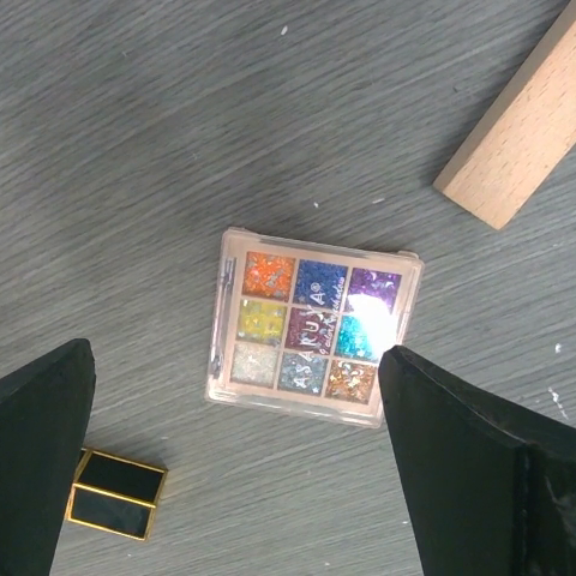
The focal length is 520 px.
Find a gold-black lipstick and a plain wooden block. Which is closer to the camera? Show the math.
Gold-black lipstick: pixel (117, 493), depth ≈ 21.9 cm
Plain wooden block: pixel (559, 111), depth ≈ 15.3 cm
Depths: 15.3 < 21.9
Closer: plain wooden block
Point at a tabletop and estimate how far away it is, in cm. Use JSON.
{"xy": [43, 144], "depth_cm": 18.7}
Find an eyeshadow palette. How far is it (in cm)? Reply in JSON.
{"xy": [313, 328], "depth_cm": 19.6}
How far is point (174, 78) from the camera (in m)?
0.174
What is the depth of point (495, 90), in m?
0.166
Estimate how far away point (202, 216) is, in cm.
19.2
